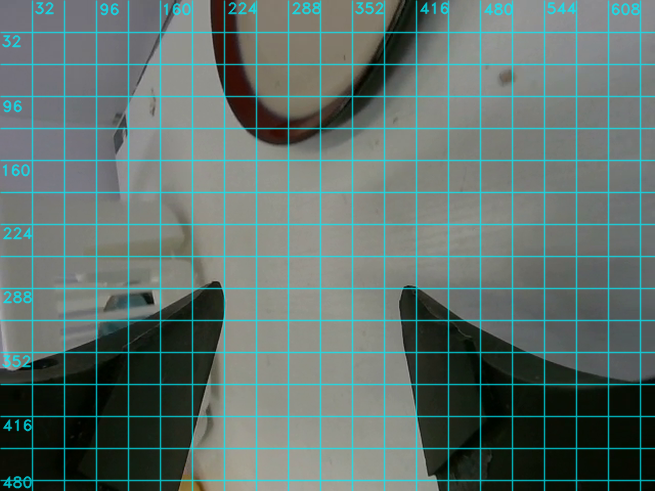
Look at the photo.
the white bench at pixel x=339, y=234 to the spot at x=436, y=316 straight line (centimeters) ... 12.4
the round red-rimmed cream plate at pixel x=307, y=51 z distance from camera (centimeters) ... 23.7
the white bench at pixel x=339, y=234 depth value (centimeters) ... 22.9
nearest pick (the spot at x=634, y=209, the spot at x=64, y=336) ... spot at x=634, y=209
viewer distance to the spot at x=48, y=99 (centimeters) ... 63.2
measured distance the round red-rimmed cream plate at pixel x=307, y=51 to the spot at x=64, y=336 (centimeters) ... 27.6
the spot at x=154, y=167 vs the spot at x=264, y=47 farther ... spot at x=154, y=167
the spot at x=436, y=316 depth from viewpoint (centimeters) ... 11.1
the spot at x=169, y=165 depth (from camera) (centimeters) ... 46.8
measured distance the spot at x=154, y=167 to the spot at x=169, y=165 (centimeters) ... 6.6
